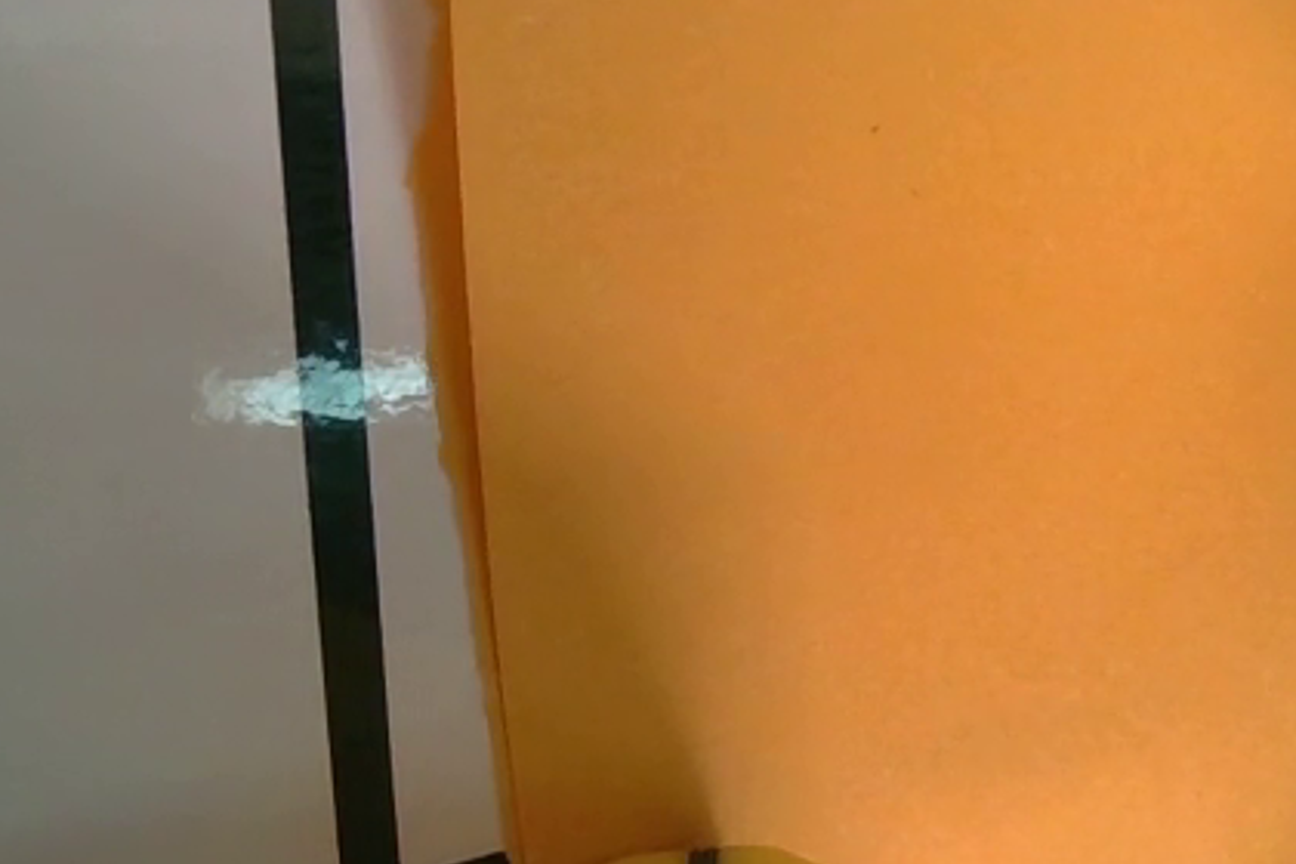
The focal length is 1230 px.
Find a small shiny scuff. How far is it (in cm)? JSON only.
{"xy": [347, 393], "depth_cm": 7.6}
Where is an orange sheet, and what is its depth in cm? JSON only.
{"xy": [942, 455], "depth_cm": 10.0}
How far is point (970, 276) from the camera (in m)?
0.100
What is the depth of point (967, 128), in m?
0.097
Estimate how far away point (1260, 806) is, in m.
0.129
